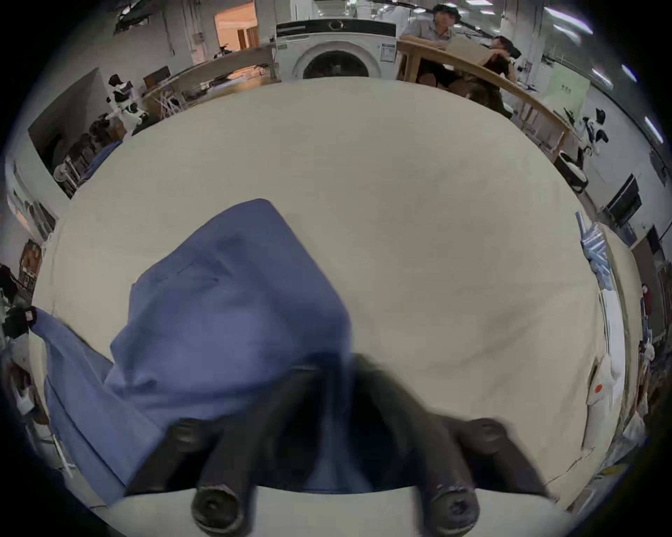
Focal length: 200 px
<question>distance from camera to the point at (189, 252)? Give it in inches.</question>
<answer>4.1</answer>
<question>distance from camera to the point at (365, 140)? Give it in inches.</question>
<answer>8.4</answer>
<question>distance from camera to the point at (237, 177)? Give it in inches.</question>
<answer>7.2</answer>
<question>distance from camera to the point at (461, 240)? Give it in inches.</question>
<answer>5.8</answer>
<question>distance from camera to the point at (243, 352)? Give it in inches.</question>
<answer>3.7</answer>
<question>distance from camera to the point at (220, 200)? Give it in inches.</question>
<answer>6.6</answer>
